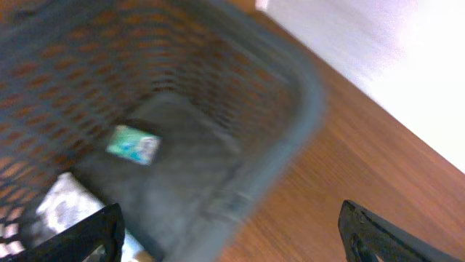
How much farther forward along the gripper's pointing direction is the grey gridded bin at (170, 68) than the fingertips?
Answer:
348mm
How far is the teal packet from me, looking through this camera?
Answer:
439mm
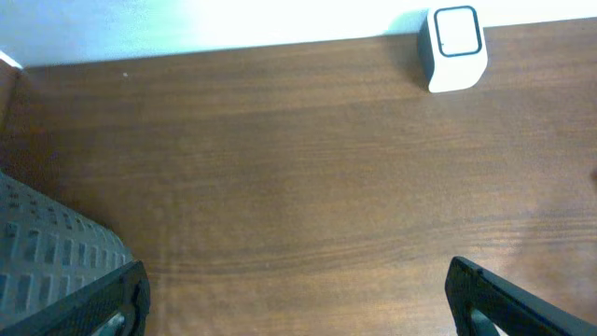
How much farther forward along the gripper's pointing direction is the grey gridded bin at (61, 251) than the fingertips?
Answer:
153mm
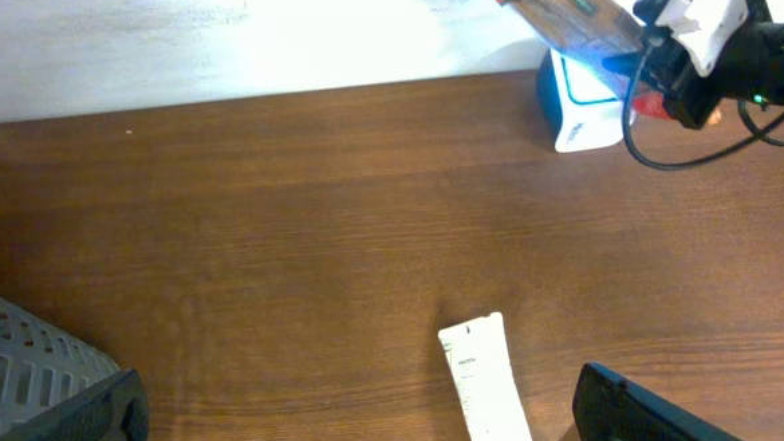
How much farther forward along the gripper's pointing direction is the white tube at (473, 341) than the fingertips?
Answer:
279mm
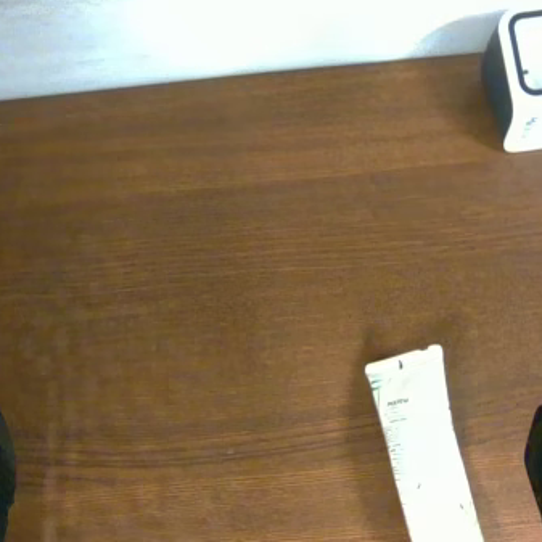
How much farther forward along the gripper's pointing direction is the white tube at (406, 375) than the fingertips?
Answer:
283mm
